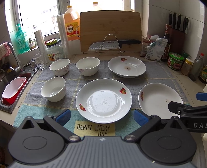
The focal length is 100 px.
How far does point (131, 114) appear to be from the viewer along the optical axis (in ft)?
0.935

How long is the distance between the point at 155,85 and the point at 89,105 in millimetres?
258

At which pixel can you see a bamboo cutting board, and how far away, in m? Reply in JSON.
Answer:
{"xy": [110, 31], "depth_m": 0.473}

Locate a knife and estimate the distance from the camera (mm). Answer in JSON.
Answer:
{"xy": [114, 44], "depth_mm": 490}

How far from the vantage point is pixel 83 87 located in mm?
343

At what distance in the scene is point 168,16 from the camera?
390 millimetres

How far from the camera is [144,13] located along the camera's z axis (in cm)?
47.0

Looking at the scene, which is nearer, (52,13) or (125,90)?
(125,90)

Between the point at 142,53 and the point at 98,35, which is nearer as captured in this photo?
the point at 98,35

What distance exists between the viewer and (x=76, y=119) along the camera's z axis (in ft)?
0.930

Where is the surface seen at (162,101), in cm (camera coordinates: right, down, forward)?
(22.0, 5.6, 30.0)

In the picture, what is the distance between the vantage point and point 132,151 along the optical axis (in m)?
0.046

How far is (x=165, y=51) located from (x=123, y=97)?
42.4 cm

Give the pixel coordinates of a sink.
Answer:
(3, 83)

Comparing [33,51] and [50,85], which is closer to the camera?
[50,85]

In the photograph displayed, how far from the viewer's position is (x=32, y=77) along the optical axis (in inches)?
18.83

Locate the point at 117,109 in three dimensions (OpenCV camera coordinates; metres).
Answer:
(0.050, 0.073, 0.297)

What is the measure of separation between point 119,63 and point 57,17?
447 millimetres

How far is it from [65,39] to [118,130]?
0.554 meters

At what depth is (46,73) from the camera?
0.484m
